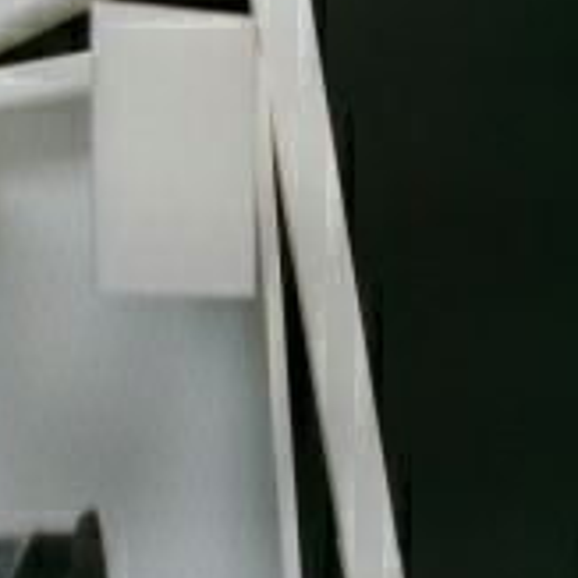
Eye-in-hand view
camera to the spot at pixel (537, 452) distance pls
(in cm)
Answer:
25.9 cm
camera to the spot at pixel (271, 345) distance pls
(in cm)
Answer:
22.7 cm
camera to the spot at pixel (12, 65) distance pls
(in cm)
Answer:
21.8 cm
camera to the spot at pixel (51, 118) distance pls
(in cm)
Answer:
22.9 cm
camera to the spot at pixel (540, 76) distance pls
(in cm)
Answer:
24.9 cm
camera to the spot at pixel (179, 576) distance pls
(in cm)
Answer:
24.6 cm
